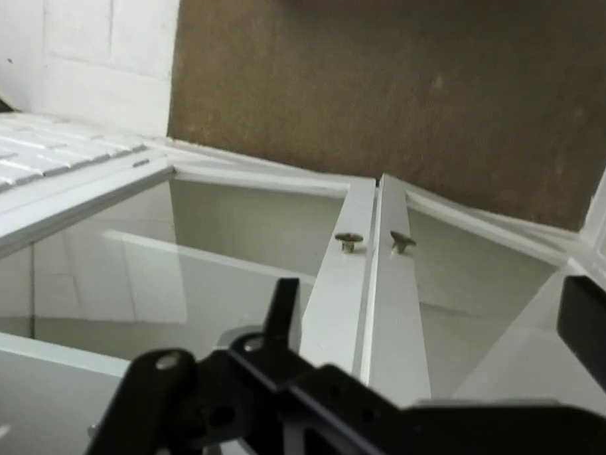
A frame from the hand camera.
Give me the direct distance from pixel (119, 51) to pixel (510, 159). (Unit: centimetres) ~96.4 centimetres
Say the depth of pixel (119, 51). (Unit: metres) Depth: 1.209 metres.
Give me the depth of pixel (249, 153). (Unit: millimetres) 1210 millimetres or so.
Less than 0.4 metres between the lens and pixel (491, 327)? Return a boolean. False
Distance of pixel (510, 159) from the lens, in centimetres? I'd say 111.1 centimetres.
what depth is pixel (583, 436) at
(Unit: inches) It's roughly 3.3 inches from the lens.
